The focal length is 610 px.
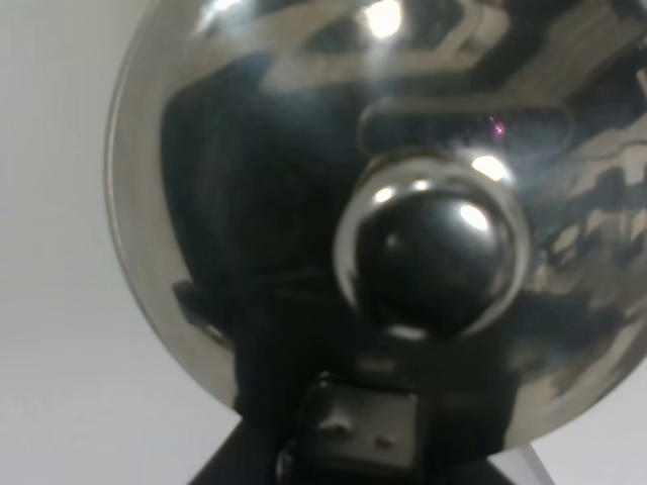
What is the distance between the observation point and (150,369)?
0.970ft

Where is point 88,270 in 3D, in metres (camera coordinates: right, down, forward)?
(-0.112, 0.011, 0.289)

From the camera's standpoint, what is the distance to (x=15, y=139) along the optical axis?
0.276 m

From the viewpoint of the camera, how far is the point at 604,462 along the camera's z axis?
328 millimetres

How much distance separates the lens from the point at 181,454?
29.1 centimetres

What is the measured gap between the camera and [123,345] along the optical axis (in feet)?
0.958

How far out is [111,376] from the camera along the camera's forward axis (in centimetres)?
29.0

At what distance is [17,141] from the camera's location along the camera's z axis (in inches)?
10.89

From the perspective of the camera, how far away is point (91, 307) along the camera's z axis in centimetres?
28.9

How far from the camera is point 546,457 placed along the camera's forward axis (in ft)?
1.160

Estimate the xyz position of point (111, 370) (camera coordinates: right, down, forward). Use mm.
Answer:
(-102, 58, 290)
